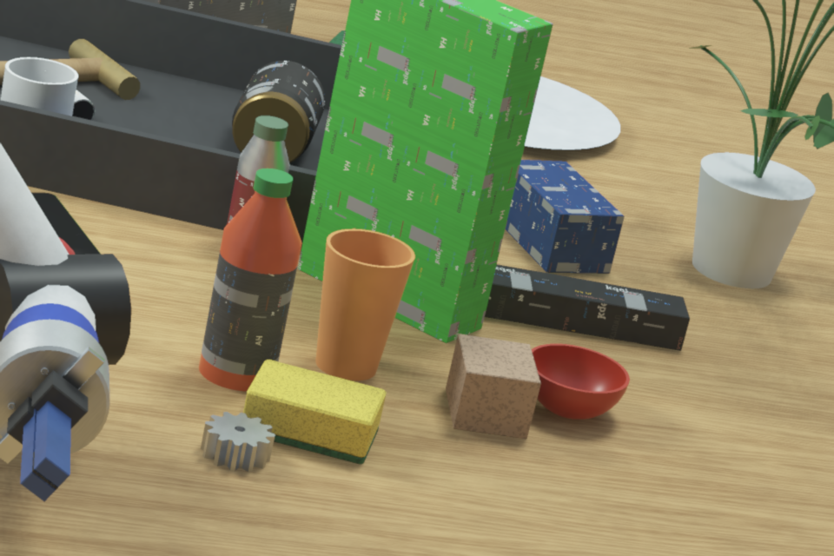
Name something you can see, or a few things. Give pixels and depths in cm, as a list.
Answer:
- bottle (252, 286): 190.1 cm
- bowl (578, 380): 205.8 cm

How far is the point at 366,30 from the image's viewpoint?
2080 mm

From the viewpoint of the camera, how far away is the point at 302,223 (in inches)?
87.61

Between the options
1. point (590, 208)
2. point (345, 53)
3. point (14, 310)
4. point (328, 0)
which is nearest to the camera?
point (14, 310)

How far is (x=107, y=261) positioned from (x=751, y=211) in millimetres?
787

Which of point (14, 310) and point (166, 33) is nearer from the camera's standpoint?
point (14, 310)

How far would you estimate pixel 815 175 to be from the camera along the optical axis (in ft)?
8.958

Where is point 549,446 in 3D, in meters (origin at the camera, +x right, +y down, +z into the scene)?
(0.110, 0.140, 1.960)

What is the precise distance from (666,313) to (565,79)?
0.744 m

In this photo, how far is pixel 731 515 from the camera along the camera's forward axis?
1.913 metres

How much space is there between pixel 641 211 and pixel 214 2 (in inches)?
21.45

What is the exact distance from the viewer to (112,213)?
222.0 cm

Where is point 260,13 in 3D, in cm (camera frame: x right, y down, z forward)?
(-17.9, -30.2, 269.1)

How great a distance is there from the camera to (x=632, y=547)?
6.007 feet

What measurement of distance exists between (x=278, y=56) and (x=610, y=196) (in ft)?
1.288

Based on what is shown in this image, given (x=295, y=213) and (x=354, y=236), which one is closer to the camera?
(x=354, y=236)

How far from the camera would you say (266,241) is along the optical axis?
6.203 ft

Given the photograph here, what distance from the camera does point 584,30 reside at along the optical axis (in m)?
3.071
